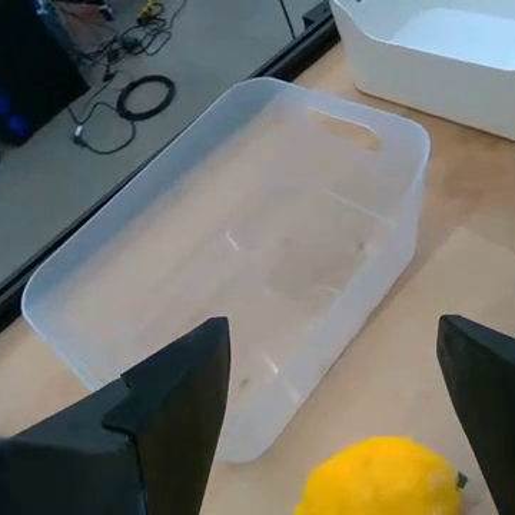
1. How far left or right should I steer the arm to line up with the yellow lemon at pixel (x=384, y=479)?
Should be 2.8 cm right.
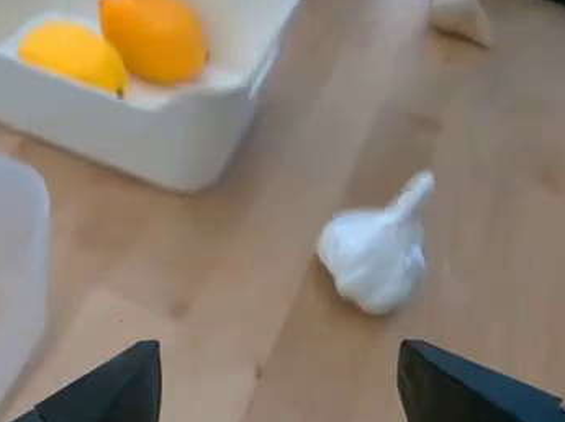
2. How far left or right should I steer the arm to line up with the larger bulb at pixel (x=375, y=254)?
Should be 6.1 cm right.
